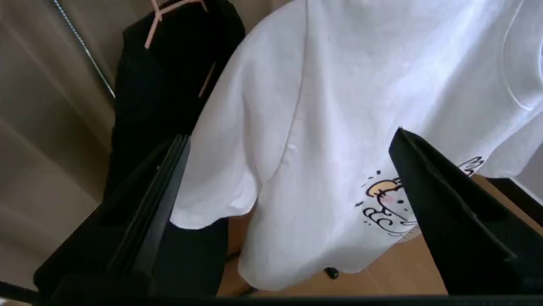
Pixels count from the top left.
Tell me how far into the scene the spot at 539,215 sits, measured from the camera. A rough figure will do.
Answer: Judging by eye, the spot at 539,215 is 1227 millimeters from the camera.
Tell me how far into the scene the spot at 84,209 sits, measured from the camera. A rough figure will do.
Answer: Judging by eye, the spot at 84,209 is 803 millimeters from the camera.
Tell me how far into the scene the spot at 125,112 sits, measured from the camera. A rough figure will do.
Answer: Judging by eye, the spot at 125,112 is 258 millimeters from the camera.
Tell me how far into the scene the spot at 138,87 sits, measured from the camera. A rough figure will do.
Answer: Judging by eye, the spot at 138,87 is 258 millimeters from the camera.
